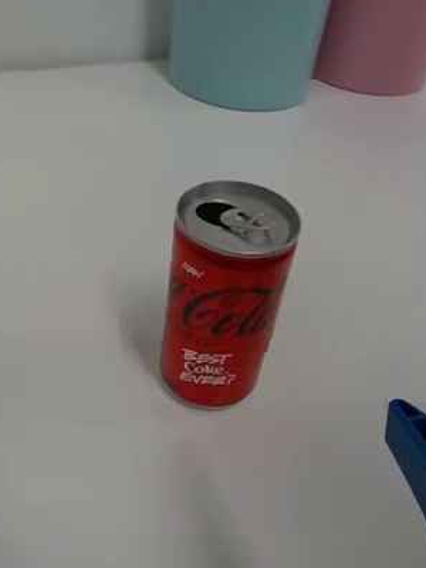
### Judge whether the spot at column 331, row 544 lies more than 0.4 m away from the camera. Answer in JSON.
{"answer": false}

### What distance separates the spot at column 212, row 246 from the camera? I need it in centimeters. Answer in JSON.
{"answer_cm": 21.7}

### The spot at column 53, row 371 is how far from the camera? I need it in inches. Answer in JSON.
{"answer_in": 10.9}

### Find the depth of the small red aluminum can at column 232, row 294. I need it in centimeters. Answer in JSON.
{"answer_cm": 22.4}

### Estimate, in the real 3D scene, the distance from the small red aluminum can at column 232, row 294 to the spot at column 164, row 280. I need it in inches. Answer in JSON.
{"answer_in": 4.8}

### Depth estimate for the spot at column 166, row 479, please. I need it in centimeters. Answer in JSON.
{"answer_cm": 24.2}

